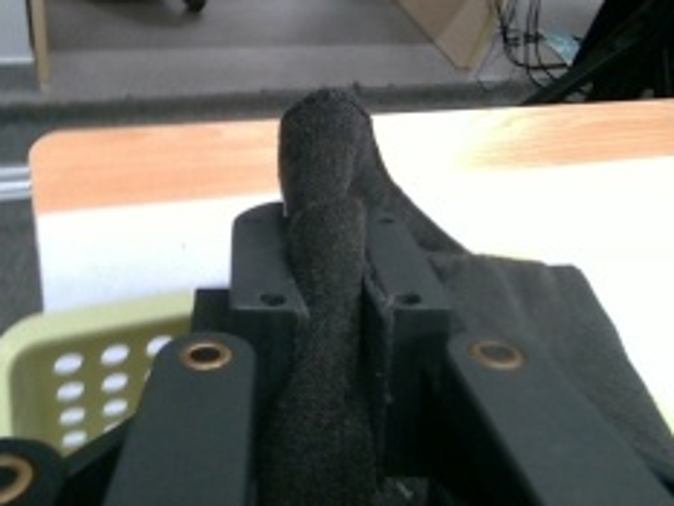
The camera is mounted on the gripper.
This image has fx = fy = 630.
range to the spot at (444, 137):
50.0 cm
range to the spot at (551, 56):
197.0 cm
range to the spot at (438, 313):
8.2 cm
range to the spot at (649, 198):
47.7 cm
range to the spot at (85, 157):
38.5 cm
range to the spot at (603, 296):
39.3 cm
